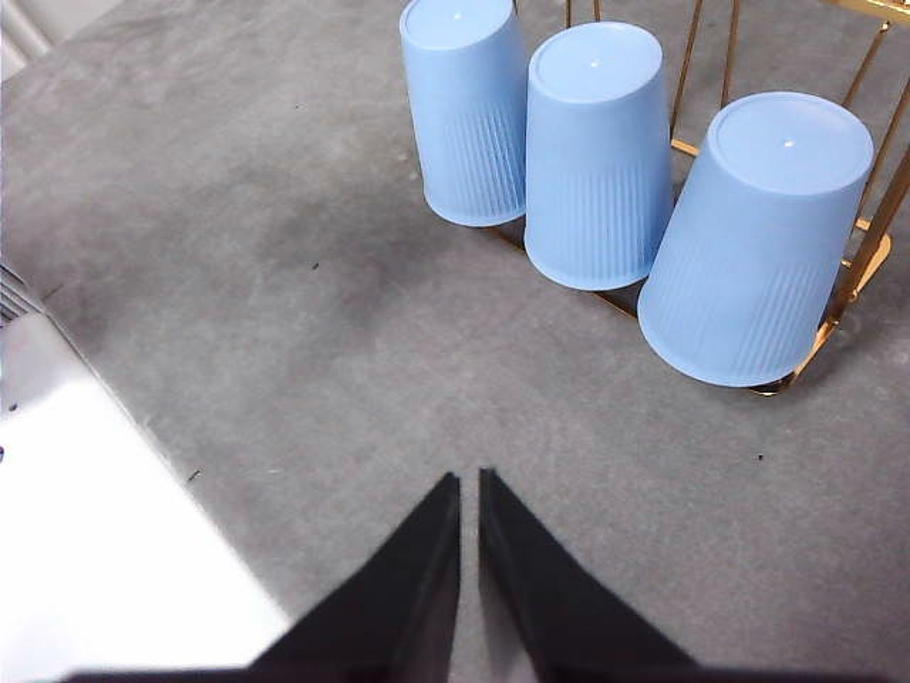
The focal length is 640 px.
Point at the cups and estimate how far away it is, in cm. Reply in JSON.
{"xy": [593, 151], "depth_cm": 27.4}
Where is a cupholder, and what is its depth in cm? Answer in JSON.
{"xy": [862, 263], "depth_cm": 30.4}
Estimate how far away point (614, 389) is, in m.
0.353
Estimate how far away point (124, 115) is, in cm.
59.2
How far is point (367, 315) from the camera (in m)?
0.416
